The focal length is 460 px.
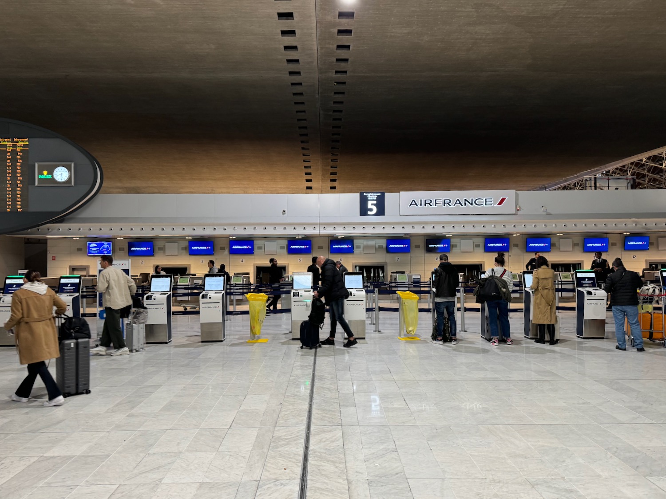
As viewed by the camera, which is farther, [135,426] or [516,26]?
[516,26]

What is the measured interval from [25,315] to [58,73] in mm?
8190

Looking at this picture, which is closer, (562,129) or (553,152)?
(562,129)

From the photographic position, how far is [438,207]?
1367 centimetres

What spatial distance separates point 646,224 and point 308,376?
512 inches

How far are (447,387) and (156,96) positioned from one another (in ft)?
34.2

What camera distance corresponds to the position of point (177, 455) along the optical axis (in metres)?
3.62

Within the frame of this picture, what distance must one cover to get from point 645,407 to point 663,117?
13377mm

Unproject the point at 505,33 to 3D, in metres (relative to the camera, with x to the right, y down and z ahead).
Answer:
(3.29, -4.13, 8.83)

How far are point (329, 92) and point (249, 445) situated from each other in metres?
9.60

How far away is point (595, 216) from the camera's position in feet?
46.3

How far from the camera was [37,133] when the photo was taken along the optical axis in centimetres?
1150

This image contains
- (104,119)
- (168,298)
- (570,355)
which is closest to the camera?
(570,355)

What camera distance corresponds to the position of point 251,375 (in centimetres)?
634

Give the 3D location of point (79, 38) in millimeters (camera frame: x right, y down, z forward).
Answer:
(-4931, -4098, 9000)

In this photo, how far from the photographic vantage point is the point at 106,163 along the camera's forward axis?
19406 mm

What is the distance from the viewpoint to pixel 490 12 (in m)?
8.08

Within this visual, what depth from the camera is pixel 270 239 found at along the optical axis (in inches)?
663

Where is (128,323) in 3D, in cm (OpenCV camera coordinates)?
(-367, 133, 834)

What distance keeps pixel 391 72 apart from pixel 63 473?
9769mm

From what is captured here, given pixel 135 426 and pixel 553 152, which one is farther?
pixel 553 152

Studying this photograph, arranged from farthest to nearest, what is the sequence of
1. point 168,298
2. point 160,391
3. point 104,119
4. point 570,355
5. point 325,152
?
point 325,152 → point 104,119 → point 168,298 → point 570,355 → point 160,391

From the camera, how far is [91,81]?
11.2m
